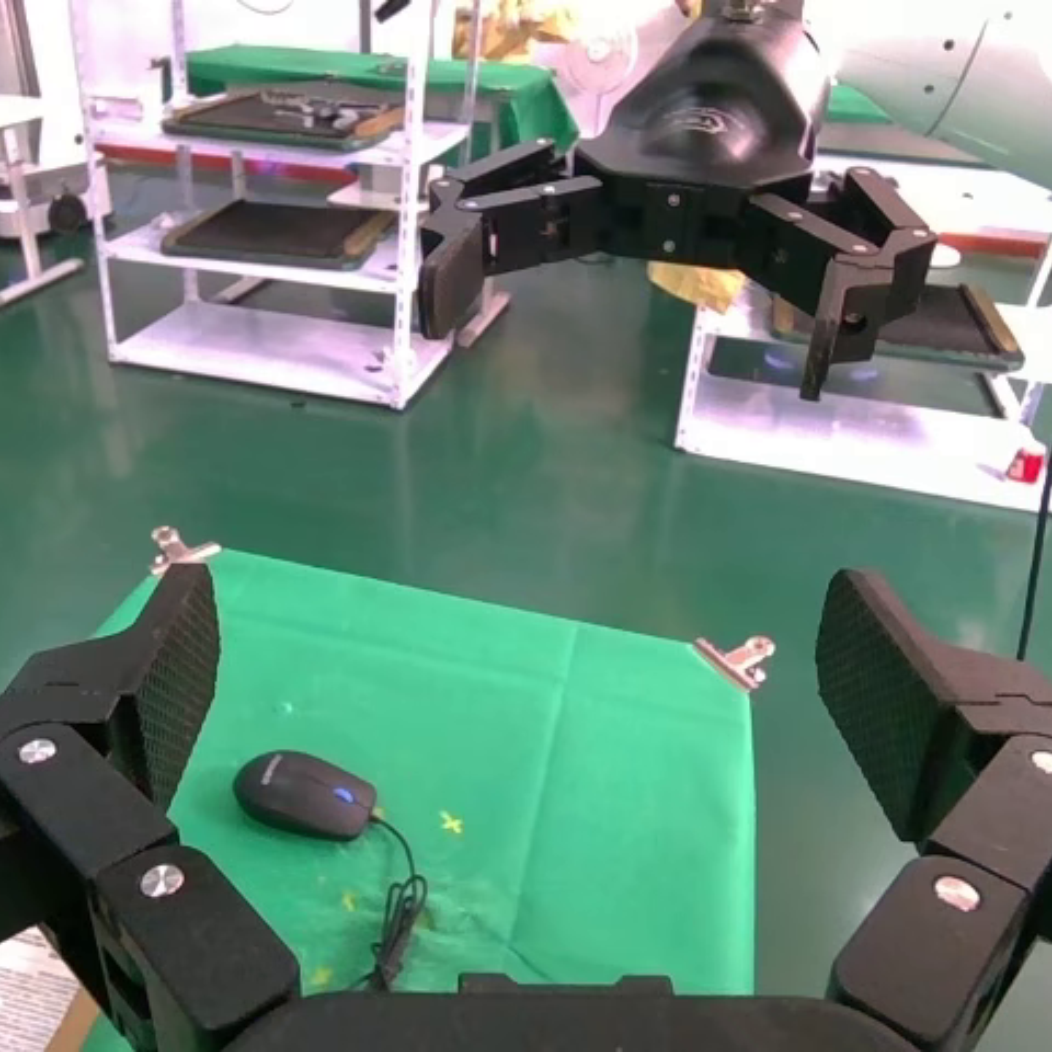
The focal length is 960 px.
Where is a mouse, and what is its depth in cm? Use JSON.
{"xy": [299, 794], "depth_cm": 67.9}
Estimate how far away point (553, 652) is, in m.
0.86
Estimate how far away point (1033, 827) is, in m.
0.09
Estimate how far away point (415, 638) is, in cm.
86.9
